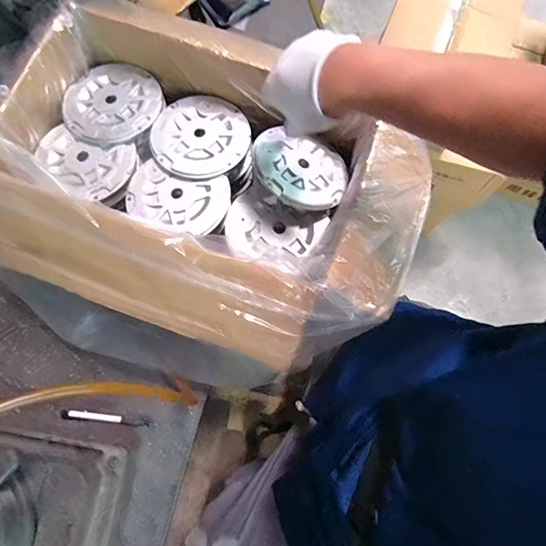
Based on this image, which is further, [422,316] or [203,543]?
[422,316]

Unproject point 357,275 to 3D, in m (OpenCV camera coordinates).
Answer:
(0.098, 0.003, 0.443)

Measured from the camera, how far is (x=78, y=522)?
50.5 cm

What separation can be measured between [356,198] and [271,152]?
13.6 cm

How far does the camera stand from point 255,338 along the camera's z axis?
0.465 meters

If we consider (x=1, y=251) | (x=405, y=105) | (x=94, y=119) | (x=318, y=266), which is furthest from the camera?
(x=94, y=119)

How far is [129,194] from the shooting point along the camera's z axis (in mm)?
522

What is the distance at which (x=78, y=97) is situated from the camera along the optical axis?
0.539 m

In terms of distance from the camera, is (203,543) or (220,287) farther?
(220,287)

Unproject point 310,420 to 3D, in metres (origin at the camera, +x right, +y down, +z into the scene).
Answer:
(0.055, 0.217, 0.564)

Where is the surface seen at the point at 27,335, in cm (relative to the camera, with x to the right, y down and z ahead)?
(-39.8, 10.1, 62.0)

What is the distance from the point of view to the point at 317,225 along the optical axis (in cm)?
51.5

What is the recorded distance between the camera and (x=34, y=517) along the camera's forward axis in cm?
48.8

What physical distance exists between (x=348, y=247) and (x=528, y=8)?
69.53 inches

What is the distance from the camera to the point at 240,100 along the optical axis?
54.7cm

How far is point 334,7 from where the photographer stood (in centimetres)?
159.0

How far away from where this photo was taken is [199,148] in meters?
0.527

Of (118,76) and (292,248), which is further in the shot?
(118,76)

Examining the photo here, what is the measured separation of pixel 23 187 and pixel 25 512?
0.401 meters

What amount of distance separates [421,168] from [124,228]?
393mm

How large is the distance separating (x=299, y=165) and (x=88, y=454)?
0.495 metres

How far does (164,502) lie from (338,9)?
182.9cm

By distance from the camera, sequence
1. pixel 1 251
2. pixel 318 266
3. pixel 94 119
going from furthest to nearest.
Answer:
pixel 94 119
pixel 1 251
pixel 318 266
